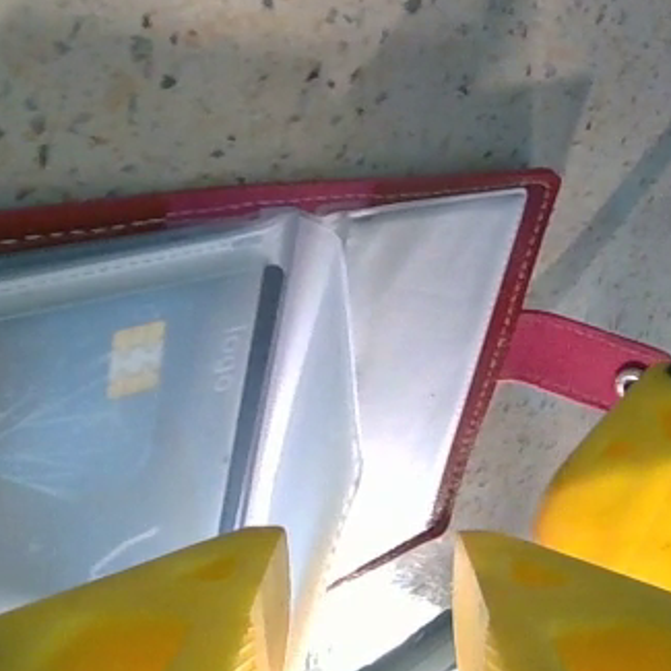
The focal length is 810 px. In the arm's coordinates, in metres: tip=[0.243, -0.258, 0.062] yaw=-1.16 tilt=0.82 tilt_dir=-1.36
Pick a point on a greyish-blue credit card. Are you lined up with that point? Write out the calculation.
Greyish-blue credit card: pixel (71, 401)
Going straight down, the gripper lands at: (174, 403)
Error right in the image ≈ -0.014 m
Error up in the image ≈ 0.010 m
Image right, in the arm's axes = (cos(yaw), sin(yaw)) = (cos(-1.16), sin(-1.16)) = (0.399, -0.917)
Image up, in the arm's axes = (-sin(yaw), cos(yaw)) = (0.917, 0.399)
Move = error right × image right + error up × image up = -0.014 × (0.399, -0.917) + 0.010 × (0.917, 0.399) = (0.004, 0.017) m
Goal = tip + move = (0.243, -0.258) + (0.004, 0.017) = (0.247, -0.241) m
Distance to move = √(0.004² + 0.017²) = 0.017 m
Lined up (within 0.02 m)? 0.017 < 0.02, so yes
